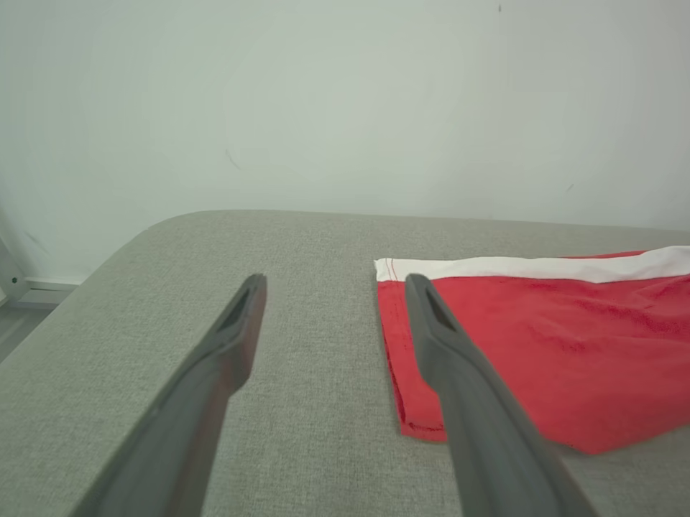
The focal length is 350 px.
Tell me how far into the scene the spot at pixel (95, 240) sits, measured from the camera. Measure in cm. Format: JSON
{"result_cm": 67.0}

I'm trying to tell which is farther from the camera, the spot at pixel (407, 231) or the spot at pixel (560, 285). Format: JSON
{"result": "spot at pixel (407, 231)"}

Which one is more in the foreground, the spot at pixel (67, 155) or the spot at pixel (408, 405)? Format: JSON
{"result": "spot at pixel (408, 405)"}

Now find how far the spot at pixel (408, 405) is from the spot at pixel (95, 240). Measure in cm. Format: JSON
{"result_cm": 72.4}

